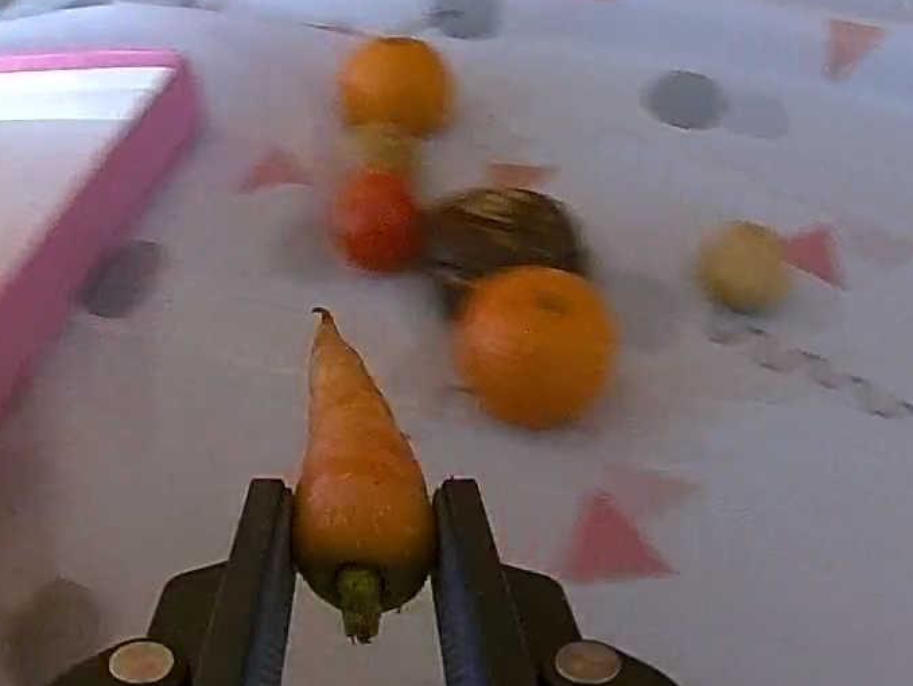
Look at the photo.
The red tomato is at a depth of 235mm.
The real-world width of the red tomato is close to 26mm.
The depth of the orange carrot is 105mm.
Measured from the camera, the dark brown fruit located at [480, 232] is 221mm away.
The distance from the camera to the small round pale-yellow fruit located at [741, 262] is 212mm.
